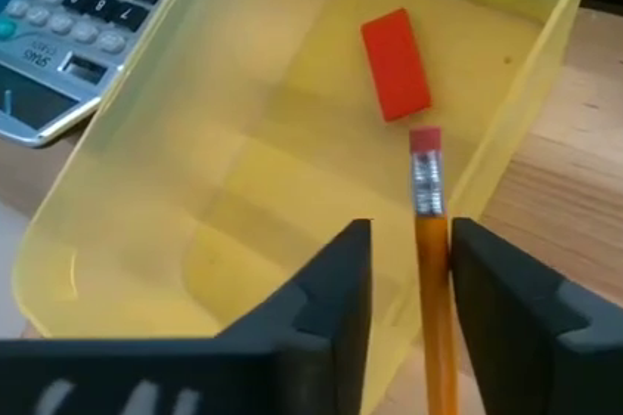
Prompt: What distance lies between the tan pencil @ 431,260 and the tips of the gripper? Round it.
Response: About 1 centimeter.

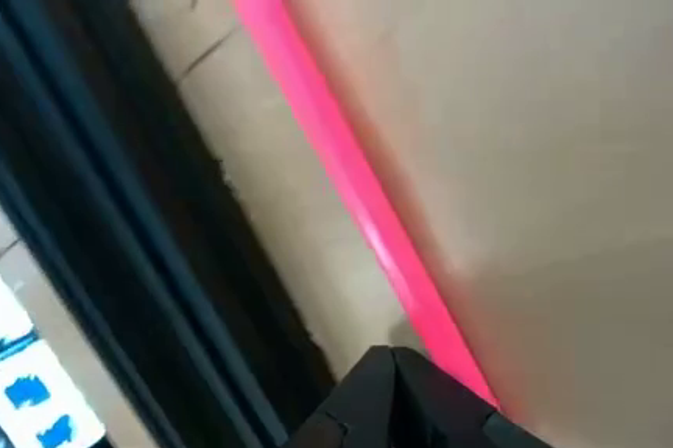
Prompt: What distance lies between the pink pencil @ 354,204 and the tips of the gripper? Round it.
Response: About 4 centimeters.

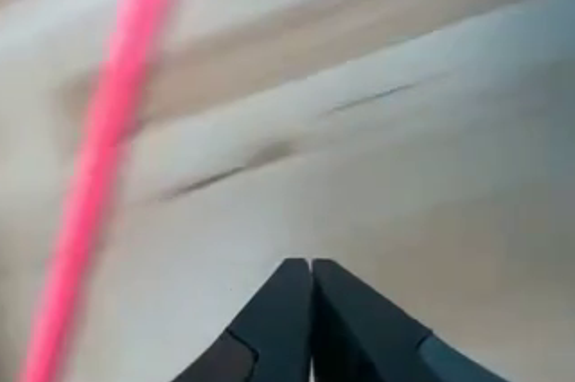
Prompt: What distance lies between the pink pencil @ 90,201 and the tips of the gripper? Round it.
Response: About 10 centimeters.

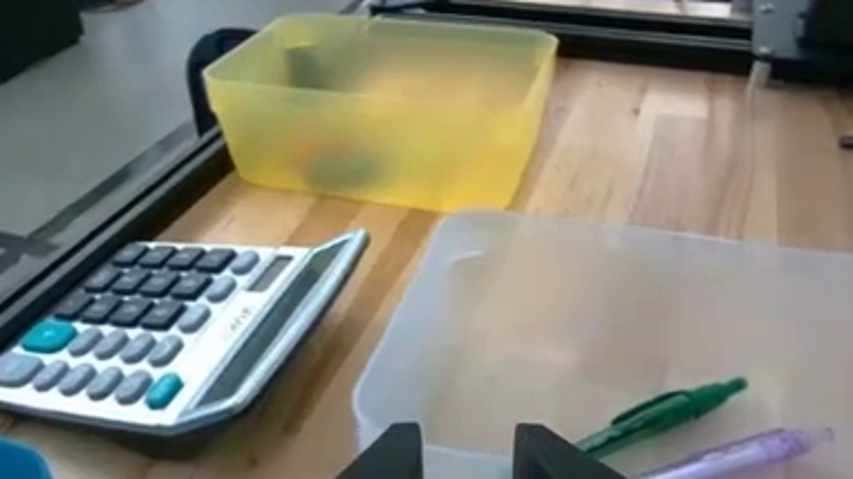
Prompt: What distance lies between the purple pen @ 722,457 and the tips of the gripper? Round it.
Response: About 18 centimeters.

